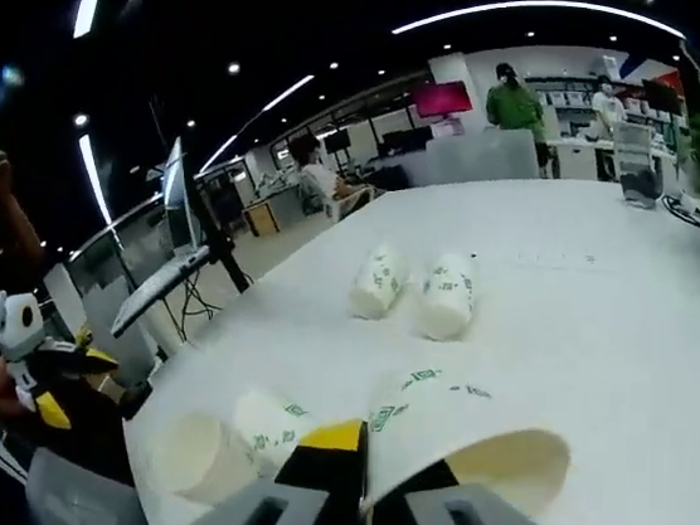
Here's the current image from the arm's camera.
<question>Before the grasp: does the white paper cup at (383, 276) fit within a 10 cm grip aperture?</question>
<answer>Yes.</answer>
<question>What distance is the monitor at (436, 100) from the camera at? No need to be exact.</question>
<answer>Approximately 2.07 m.</answer>
